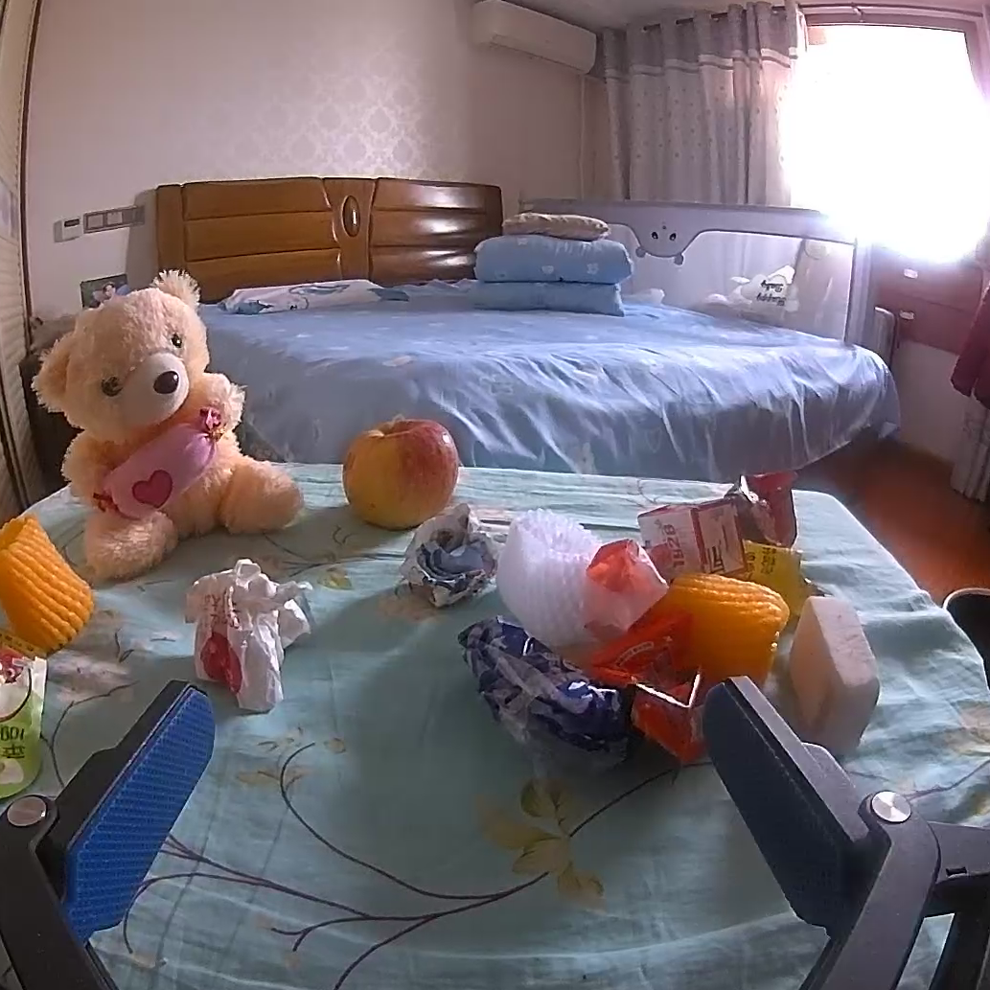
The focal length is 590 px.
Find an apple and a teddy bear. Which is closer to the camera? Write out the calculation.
Apple: at (400, 472), depth ≈ 48.3 cm
Teddy bear: at (150, 425), depth ≈ 40.5 cm
Compare the depths: 40.5 < 48.3
Answer: teddy bear
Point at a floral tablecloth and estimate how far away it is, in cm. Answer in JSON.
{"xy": [414, 894], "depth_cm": 20.3}
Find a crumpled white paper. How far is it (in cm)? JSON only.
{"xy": [246, 631], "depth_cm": 31.1}
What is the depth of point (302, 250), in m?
2.373
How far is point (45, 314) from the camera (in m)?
1.867
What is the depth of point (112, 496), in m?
0.424
